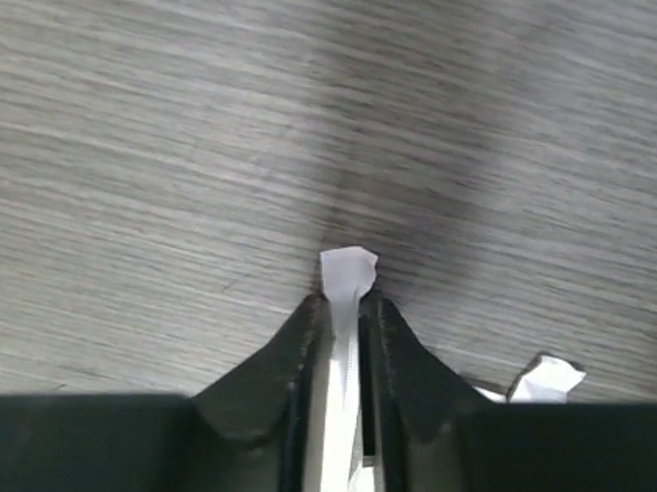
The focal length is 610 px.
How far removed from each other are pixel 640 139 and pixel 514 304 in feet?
0.158

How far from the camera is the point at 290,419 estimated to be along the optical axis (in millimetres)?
74

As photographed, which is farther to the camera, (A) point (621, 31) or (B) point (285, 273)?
(B) point (285, 273)

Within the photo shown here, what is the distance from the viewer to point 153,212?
0.143 meters

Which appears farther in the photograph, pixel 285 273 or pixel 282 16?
pixel 285 273

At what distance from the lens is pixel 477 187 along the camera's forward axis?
133 mm

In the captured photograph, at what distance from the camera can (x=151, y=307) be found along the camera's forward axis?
0.158 meters

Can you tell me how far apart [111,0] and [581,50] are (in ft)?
0.304

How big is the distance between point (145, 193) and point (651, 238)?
0.116 metres

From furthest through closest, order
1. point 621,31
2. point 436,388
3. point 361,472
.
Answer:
point 361,472
point 621,31
point 436,388

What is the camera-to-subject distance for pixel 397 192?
13.5 cm

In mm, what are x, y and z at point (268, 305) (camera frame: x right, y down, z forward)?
(-15, 15, 154)

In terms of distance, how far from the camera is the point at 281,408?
7.8cm

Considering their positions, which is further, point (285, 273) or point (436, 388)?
point (285, 273)

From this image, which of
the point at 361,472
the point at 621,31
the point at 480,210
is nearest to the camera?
the point at 621,31

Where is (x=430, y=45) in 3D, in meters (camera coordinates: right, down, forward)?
(0.020, -0.039, 0.119)

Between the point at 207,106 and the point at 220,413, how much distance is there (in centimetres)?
7.4

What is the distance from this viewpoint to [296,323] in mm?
119

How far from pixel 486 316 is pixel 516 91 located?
2.25 inches

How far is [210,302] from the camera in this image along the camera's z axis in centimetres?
15.5

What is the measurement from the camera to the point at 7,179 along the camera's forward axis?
0.466 feet

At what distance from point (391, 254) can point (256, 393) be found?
67mm

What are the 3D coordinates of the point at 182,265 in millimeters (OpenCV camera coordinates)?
(-35, 5, 150)
